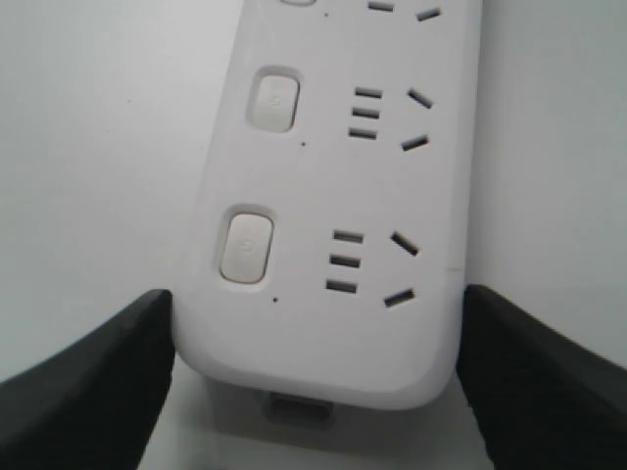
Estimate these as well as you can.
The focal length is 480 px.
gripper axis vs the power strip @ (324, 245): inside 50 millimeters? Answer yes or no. yes
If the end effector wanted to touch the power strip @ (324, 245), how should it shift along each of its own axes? right by 2 millimeters / up by 22 millimeters / forward by 8 millimeters
